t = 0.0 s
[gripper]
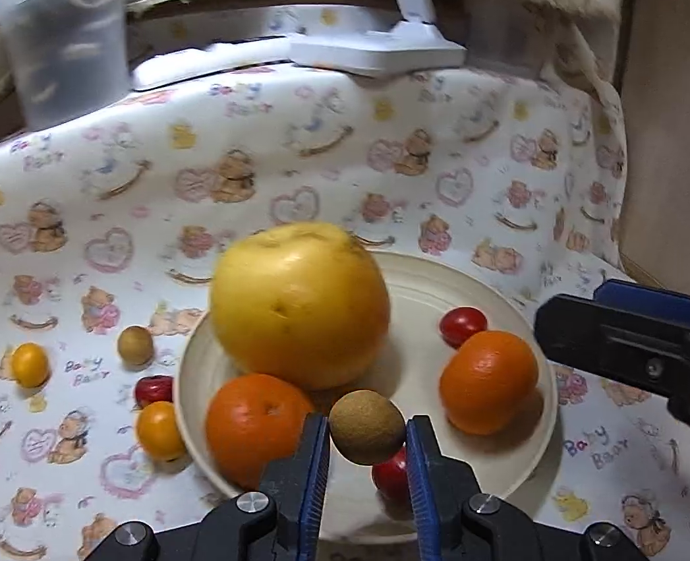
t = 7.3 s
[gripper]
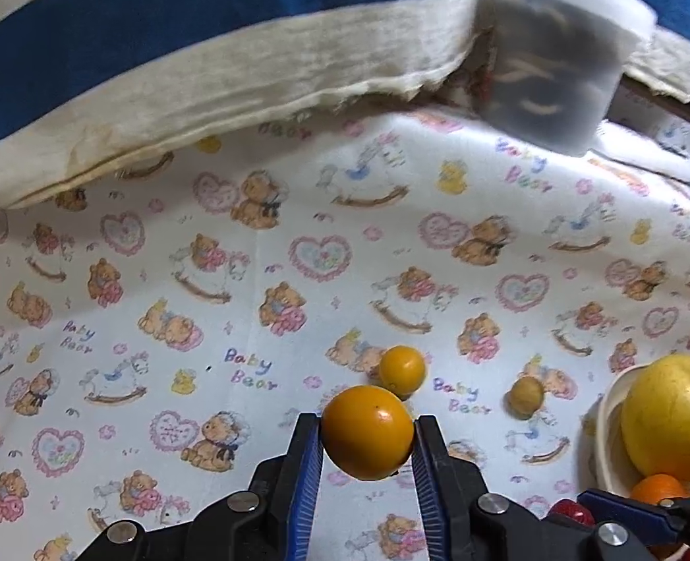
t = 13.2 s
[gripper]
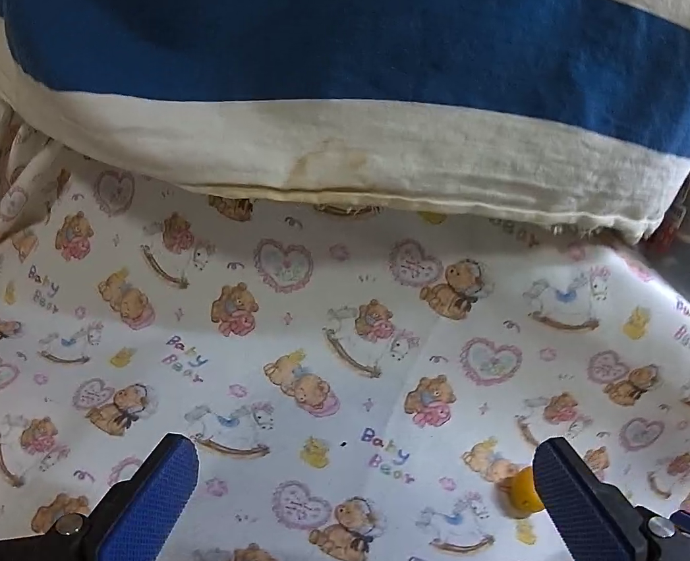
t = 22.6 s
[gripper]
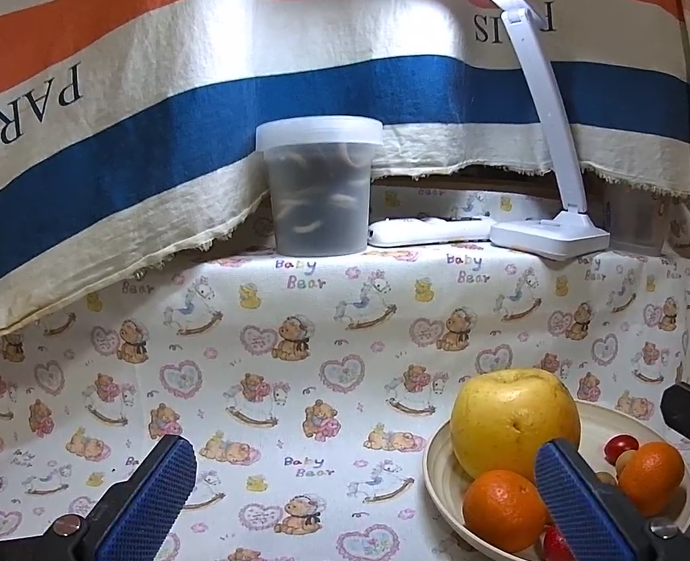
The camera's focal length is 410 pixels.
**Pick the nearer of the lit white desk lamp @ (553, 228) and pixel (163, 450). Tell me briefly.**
It's pixel (163, 450).

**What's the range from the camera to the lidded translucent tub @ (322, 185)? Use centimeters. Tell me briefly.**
Roughly 30.2 centimetres.

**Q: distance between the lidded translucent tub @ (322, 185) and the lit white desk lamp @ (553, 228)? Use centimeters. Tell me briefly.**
They're about 21.3 centimetres apart.

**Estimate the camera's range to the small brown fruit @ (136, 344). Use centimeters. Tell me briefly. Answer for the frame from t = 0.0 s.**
I'd say 21.9 centimetres.

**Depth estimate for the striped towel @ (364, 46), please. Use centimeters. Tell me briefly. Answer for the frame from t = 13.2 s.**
Approximately 13.7 centimetres.

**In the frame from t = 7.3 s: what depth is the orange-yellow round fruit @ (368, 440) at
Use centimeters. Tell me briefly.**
Maybe 10.4 centimetres.

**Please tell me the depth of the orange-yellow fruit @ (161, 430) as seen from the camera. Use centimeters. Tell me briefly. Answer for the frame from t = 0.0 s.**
I'd say 16.6 centimetres.

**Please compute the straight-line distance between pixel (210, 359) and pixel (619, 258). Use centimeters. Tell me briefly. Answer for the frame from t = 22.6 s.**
Around 39.2 centimetres, point to point.

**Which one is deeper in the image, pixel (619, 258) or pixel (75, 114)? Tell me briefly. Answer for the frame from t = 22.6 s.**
The more distant is pixel (619, 258).

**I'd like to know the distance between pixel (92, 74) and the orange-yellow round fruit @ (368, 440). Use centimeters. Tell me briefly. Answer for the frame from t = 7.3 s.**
Around 18.8 centimetres, point to point.

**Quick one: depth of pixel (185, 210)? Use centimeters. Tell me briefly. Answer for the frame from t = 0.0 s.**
Roughly 25.0 centimetres.

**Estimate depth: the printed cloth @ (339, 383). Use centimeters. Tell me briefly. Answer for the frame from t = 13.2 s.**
I'd estimate 23.7 centimetres.

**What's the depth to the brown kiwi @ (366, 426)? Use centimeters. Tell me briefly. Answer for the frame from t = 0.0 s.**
Maybe 11.3 centimetres.

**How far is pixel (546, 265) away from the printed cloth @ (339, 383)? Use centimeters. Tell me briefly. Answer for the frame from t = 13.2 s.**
~13.6 centimetres

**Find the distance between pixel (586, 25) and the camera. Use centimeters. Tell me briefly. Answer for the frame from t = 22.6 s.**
Around 27.6 centimetres.

